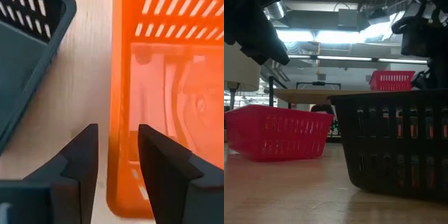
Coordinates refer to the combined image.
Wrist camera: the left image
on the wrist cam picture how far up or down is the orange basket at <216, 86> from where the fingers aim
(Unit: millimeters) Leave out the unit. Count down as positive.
-10
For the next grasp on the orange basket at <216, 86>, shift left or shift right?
right
